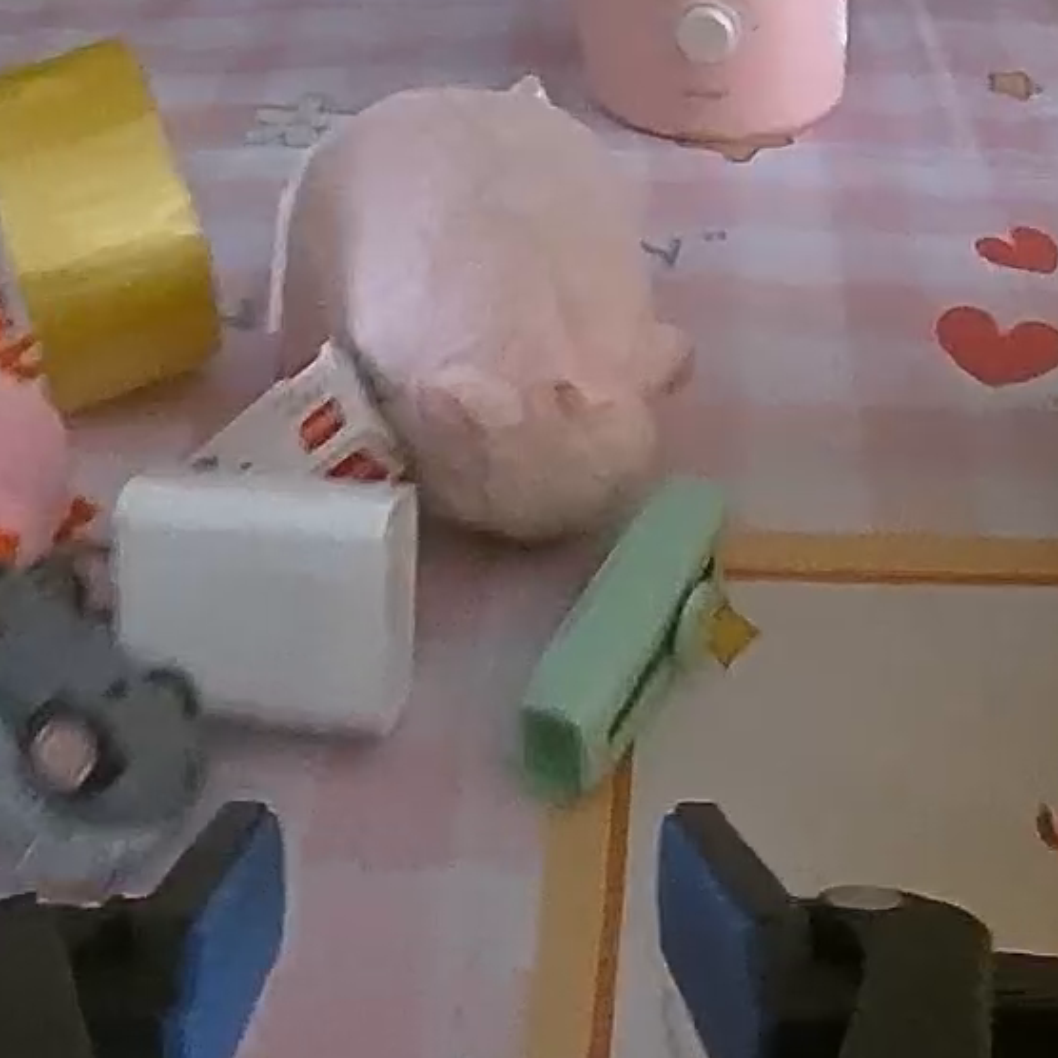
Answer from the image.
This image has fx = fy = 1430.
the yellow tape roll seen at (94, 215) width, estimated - 4 centimetres.
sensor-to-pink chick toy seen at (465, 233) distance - 27 centimetres.
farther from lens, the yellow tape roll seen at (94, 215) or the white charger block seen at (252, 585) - The yellow tape roll.
